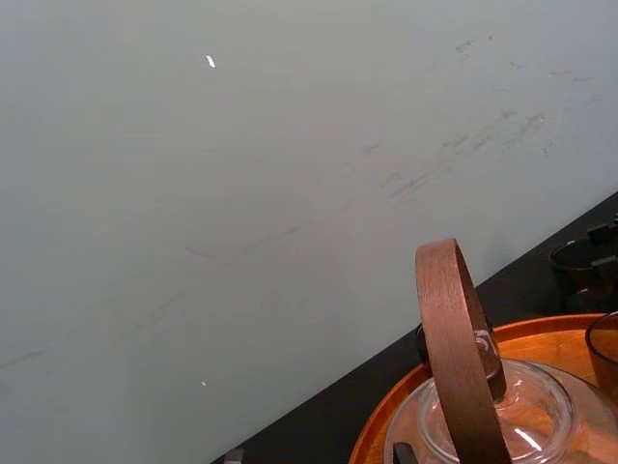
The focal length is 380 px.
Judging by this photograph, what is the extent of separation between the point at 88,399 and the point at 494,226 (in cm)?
54.1

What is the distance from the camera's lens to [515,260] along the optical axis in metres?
0.550

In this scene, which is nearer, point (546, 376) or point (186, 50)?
point (546, 376)

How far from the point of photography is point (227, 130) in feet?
1.295

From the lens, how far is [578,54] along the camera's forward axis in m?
0.538

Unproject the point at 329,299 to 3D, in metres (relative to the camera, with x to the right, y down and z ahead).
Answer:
(0.021, 0.081, 0.464)

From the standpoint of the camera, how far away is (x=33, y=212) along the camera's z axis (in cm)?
35.3

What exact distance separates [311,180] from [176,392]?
0.281 m

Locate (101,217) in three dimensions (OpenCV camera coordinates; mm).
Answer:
(-205, -15, 371)

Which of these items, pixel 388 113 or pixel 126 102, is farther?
pixel 388 113

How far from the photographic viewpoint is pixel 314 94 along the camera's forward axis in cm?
41.7

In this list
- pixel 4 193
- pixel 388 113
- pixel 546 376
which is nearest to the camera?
pixel 546 376

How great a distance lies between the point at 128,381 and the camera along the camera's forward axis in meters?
0.406

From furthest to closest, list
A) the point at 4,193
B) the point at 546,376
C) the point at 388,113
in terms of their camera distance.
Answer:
1. the point at 388,113
2. the point at 4,193
3. the point at 546,376

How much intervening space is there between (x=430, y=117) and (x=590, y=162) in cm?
30.4

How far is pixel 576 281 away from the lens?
0.348 meters

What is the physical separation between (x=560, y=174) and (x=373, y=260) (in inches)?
12.95

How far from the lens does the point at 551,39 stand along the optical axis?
517mm

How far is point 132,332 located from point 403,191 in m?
0.346

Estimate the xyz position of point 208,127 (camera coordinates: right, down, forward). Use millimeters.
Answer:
(-106, -107, 388)

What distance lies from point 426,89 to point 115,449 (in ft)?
1.783

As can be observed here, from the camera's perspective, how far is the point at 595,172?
591 millimetres

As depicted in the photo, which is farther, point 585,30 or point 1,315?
point 585,30
